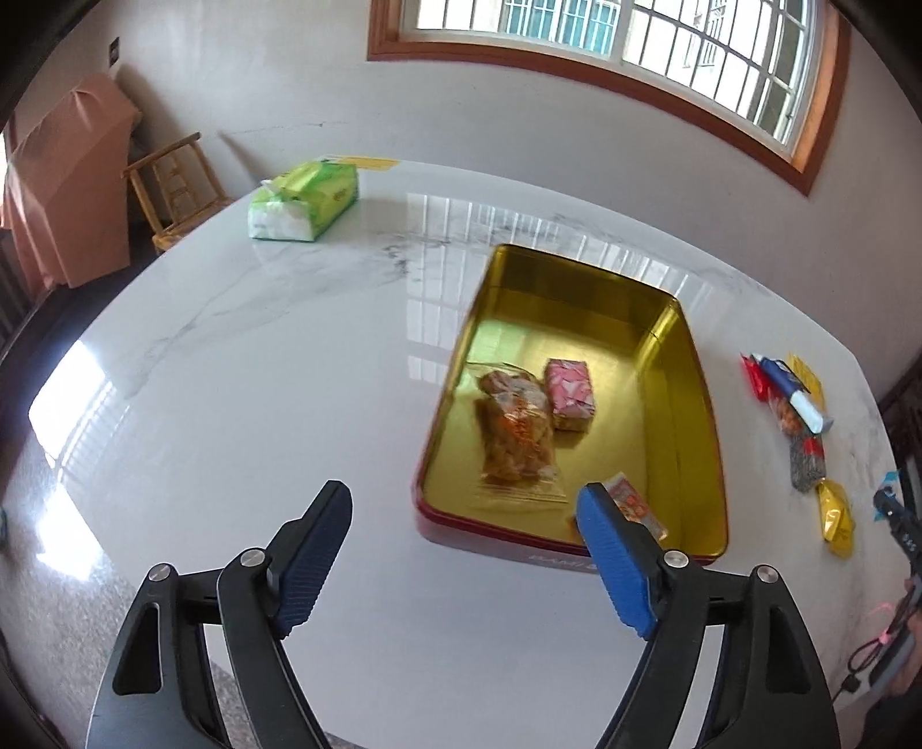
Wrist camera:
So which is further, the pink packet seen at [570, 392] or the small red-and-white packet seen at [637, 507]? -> The pink packet is more distant.
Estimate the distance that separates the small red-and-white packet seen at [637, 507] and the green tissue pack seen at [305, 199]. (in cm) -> About 42.0 centimetres.
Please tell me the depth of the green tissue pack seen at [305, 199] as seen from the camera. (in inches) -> The depth is 12.8 inches.
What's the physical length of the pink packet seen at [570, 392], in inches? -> Approximately 2.0 inches.
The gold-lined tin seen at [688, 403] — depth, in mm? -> 228 millimetres or so.
